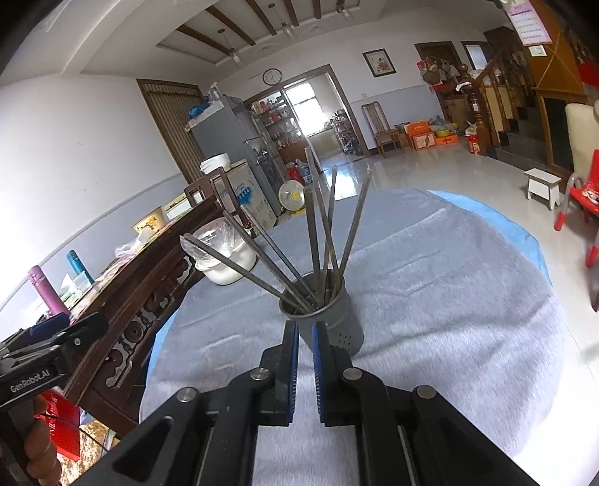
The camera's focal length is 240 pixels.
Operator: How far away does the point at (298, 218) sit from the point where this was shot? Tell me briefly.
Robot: Depth: 85 centimetres.
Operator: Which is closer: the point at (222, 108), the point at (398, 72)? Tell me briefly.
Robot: The point at (222, 108) is nearer the lens.
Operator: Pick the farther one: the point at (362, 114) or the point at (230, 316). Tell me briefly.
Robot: The point at (362, 114) is deeper.
